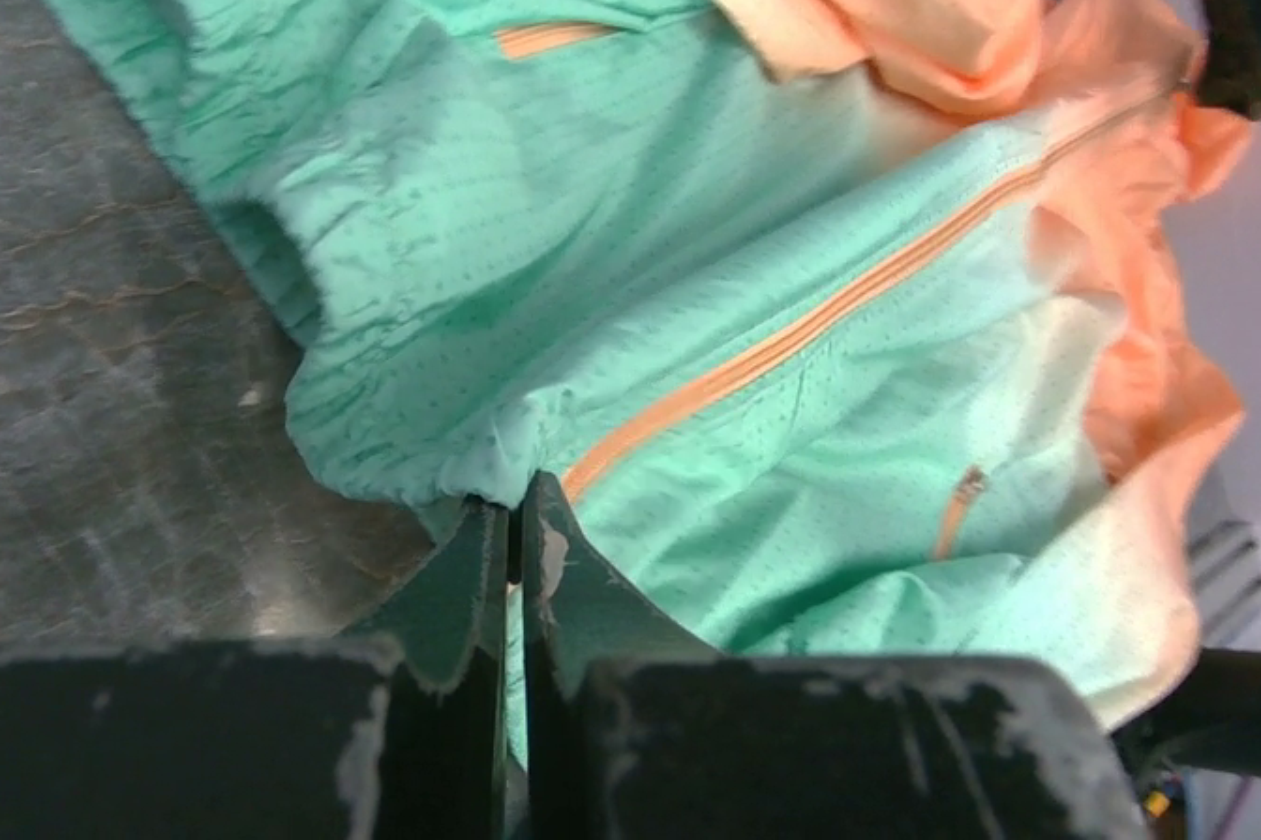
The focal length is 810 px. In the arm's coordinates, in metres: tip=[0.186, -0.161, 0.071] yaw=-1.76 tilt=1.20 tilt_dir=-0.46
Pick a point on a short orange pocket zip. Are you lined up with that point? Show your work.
Short orange pocket zip: pixel (957, 505)
Where the gripper would land if it went straight down: (364, 519)
Offset right in the image ≈ 0.253 m
Offset up in the image ≈ 0.015 m
Image right, in the arm's axes = (cos(yaw), sin(yaw)) = (cos(-1.76), sin(-1.76)) = (-0.188, -0.982)
Image up, in the arm's axes = (-sin(yaw), cos(yaw)) = (0.982, -0.188)
Move = offset right · image right + offset up · image up = 0.253 · (-0.188, -0.982) + 0.015 · (0.982, -0.188) = (-0.033, -0.251) m
Goal = tip + move = (0.186, -0.161) + (-0.033, -0.251) = (0.153, -0.412) m
Distance to move = √((-0.033)² + (-0.251)²) = 0.253 m
Lined up (within 0.02 m)? 0.253 ≥ 0.02, so no
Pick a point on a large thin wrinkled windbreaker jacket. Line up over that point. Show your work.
Large thin wrinkled windbreaker jacket: pixel (565, 220)
Where the gripper would land if it went straight down: (364, 519)
Offset right in the image ≈ 0.053 m
Offset up in the image ≈ 0.090 m
Image right, in the arm's axes = (cos(yaw), sin(yaw)) = (cos(-1.76), sin(-1.76)) = (-0.188, -0.982)
Image up, in the arm's axes = (-sin(yaw), cos(yaw)) = (0.982, -0.188)
Move = offset right · image right + offset up · image up = 0.053 · (-0.188, -0.982) + 0.090 · (0.982, -0.188) = (0.078, -0.069) m
Goal = tip + move = (0.186, -0.161) + (0.078, -0.069) = (0.264, -0.230) m
Distance to move = √(0.078² + (-0.069)²) = 0.104 m
Already lined up (within 0.02 m)? 0.104 ≥ 0.02, so no
